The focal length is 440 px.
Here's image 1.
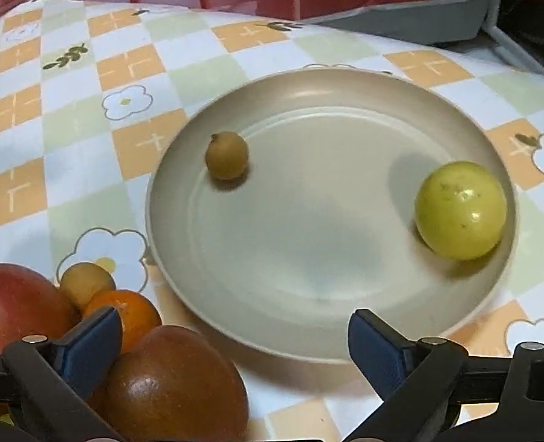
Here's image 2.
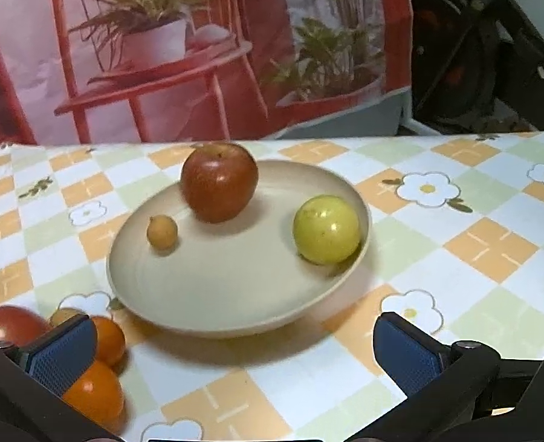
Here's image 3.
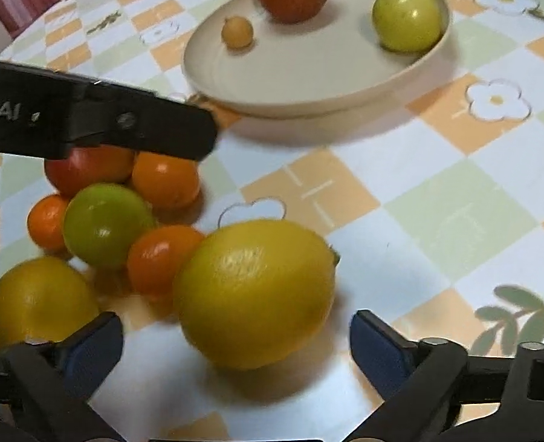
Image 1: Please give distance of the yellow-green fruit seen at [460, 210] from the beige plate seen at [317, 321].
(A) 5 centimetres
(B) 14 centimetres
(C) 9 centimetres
(C)

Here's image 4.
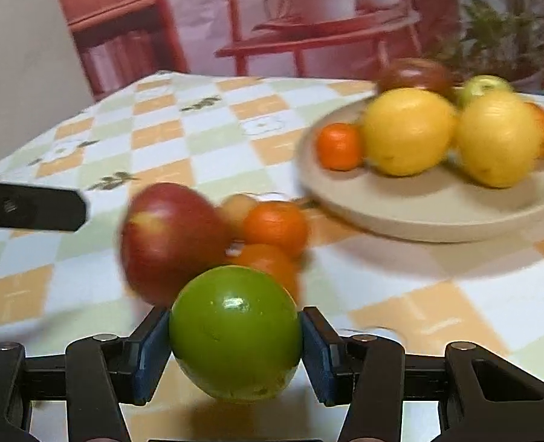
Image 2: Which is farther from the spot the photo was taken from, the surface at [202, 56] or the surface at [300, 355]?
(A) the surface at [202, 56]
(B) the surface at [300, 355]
(A)

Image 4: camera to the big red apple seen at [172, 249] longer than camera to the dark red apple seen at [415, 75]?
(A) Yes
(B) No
(B)

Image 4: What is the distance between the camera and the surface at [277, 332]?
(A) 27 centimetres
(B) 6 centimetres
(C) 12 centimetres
(C)

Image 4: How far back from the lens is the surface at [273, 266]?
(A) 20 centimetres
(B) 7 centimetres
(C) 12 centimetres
(A)

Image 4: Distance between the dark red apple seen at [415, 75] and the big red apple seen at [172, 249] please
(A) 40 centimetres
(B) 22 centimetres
(B)

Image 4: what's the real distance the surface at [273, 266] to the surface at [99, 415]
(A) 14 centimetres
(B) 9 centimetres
(A)

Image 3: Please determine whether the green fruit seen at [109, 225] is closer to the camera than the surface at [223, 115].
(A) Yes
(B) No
(A)

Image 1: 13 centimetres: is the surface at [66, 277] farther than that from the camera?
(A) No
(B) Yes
(B)

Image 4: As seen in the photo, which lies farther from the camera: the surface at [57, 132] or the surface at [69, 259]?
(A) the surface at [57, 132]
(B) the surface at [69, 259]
(A)

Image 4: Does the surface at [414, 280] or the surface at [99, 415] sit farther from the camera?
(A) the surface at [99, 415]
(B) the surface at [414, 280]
(B)

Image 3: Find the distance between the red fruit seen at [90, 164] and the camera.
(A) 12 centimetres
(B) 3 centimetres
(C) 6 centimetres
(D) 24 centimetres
(D)

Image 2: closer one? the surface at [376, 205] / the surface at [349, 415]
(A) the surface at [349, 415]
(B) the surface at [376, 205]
(A)

